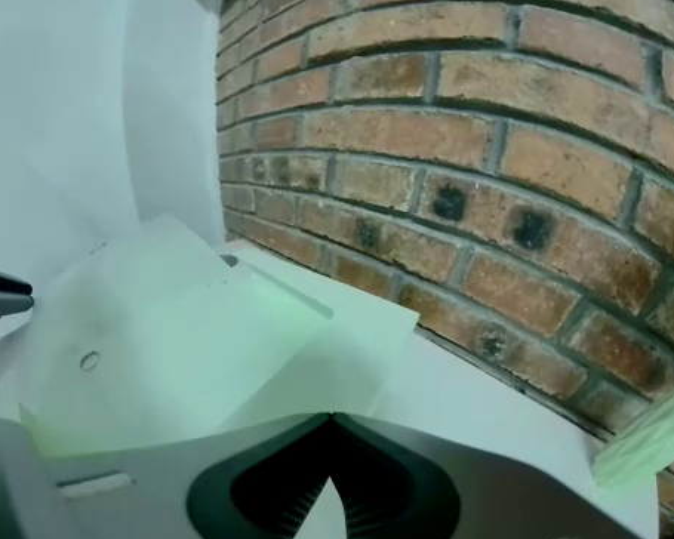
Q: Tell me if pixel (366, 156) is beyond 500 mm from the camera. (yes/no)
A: No
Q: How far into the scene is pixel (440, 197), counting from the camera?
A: 205 mm
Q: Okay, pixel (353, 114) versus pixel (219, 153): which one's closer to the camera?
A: Pixel (353, 114)
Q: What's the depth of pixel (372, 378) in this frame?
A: 138 mm
